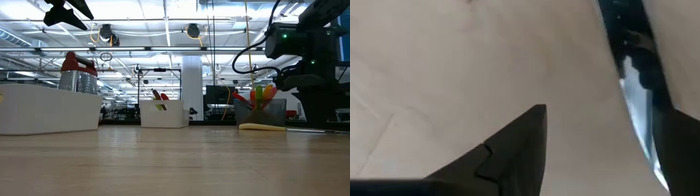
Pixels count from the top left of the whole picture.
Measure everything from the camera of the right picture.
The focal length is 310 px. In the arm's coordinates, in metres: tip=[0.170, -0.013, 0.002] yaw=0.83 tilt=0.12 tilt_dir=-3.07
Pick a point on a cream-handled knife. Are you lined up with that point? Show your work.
Cream-handled knife: pixel (630, 52)
Spot straight below the gripper: (598, 105)
Offset right in the picture ≈ 0.011 m
Offset up in the picture ≈ 0.021 m
Picture right, in the arm's axes = (cos(yaw), sin(yaw)) = (cos(0.83), sin(0.83)) = (0.675, 0.738)
Picture up, in the arm's axes = (-sin(yaw), cos(yaw)) = (-0.738, 0.675)
Move = offset right × picture right + offset up × picture up = 0.011 × (0.675, 0.738) + 0.021 × (-0.738, 0.675) = (-0.008, 0.022) m
Goal = tip + move = (0.170, -0.013) + (-0.008, 0.022) = (0.162, 0.009) m
Distance to move = √((-0.008)² + 0.022²) = 0.023 m
Lined up (within 0.02 m)? 0.023 ≥ 0.02, so no
